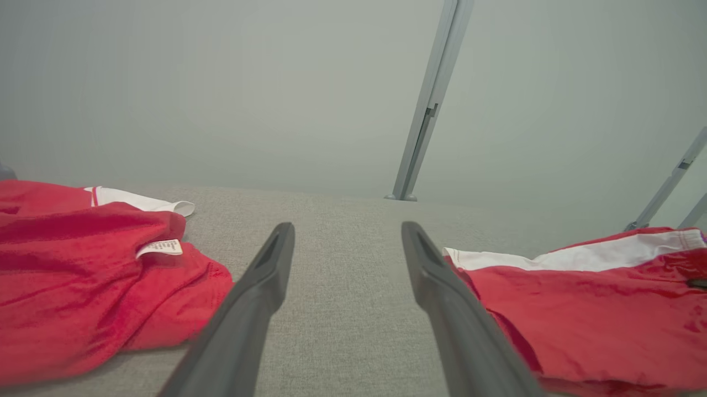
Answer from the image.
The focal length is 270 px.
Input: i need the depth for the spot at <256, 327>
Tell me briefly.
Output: I'd say 3 inches.
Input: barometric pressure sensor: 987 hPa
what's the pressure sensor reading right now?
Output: it's reading 987 hPa.
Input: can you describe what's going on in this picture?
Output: two dark gripper fingers reach out over a grey, fabric-like surface with a crumpled piece of cloth on either side. both cloths are red with some white. behind them is a plain pale backdrop with metal posts.
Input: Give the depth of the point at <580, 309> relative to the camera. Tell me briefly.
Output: Roughly 10 inches.
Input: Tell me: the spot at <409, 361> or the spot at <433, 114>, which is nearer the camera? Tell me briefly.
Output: The spot at <409, 361> is closer to the camera.
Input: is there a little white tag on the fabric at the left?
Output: yes, there is
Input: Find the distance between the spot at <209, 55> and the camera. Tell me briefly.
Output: It's about 22 inches away.
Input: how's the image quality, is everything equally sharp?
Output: not quite, the gripper fingers up close look soft and blurry while the cloth is clearer.
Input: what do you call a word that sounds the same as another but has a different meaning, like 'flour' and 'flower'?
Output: that's called a homophone.
